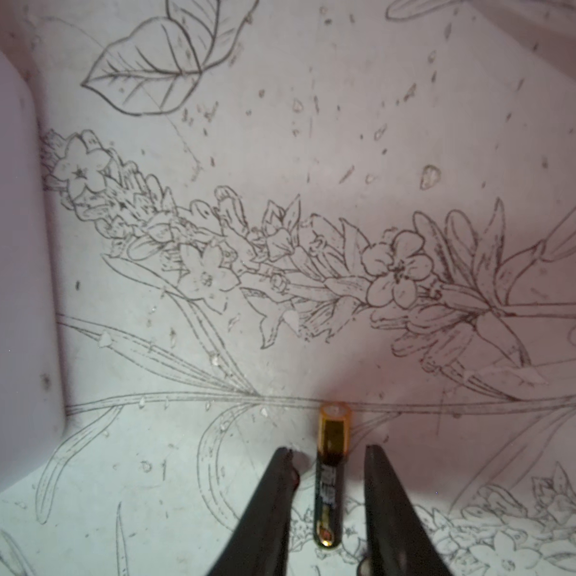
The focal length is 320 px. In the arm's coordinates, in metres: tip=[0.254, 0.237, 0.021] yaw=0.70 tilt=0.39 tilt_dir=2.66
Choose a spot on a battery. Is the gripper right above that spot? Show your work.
Battery: at (330, 479)
Going straight down, the gripper lands at: (331, 455)
Error right in the image ≈ 0.000 m
Error up in the image ≈ -0.006 m
Image right, in the arm's axes = (cos(yaw), sin(yaw)) = (cos(0.70), sin(0.70)) = (0.765, 0.644)
Image up, in the arm's axes = (-sin(yaw), cos(yaw)) = (-0.644, 0.765)
Move = error right · image right + error up · image up = 0.000 · (0.765, 0.644) + (-0.006) · (-0.644, 0.765) = (0.004, -0.005) m
New position = tip + move = (0.254, 0.237) + (0.004, -0.005) = (0.258, 0.232) m
Length of the move = √(0.004² + (-0.005)²) = 0.006 m
Lined up (within 0.02 m)? 0.006 < 0.02, so yes
